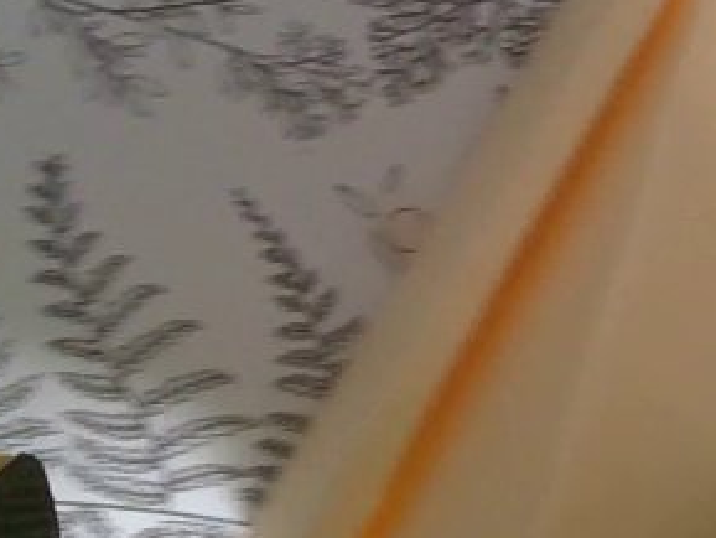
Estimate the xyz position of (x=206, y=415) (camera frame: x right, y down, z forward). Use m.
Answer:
(-0.023, 0.022, 0.155)

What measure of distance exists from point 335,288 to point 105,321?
1.40 inches

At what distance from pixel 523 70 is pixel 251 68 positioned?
46 mm

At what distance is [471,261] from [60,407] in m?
0.066

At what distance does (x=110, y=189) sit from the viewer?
0.150 m

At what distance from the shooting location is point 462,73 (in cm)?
15.8

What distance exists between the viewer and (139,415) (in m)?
0.153

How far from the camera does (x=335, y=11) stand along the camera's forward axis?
0.504ft

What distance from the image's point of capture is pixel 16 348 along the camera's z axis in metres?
0.149

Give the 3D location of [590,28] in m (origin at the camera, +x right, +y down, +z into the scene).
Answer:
(0.039, -0.040, 0.158)

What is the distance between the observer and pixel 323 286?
0.157 m

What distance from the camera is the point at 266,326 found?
0.156 meters

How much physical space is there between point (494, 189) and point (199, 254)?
0.158ft

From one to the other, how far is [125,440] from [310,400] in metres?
0.029

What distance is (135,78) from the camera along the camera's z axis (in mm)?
149

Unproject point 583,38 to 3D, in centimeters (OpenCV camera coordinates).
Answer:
(3.8, -3.9, 15.7)

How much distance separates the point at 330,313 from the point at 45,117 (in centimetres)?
5.3

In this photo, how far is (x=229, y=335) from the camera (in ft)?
0.508
